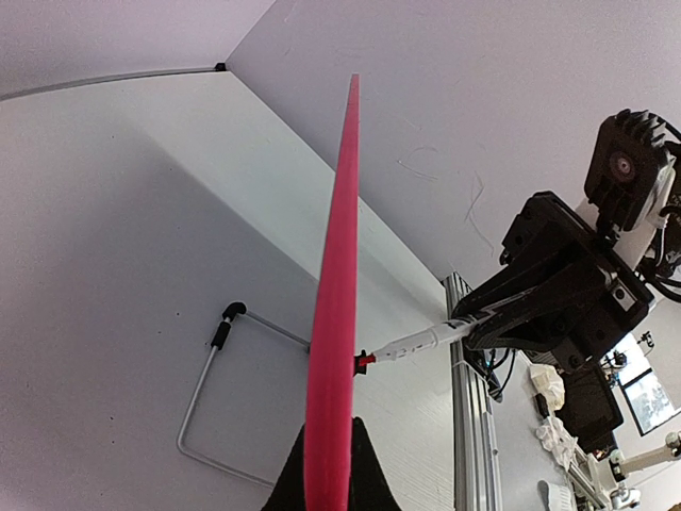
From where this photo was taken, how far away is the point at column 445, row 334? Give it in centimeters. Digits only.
15.2

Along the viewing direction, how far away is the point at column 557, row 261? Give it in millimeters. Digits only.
174

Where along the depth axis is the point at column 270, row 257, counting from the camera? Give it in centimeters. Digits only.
43.4

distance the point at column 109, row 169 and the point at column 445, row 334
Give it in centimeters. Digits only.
34.8

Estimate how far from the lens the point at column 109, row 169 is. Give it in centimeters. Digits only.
32.2

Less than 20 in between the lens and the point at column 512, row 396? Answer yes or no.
no

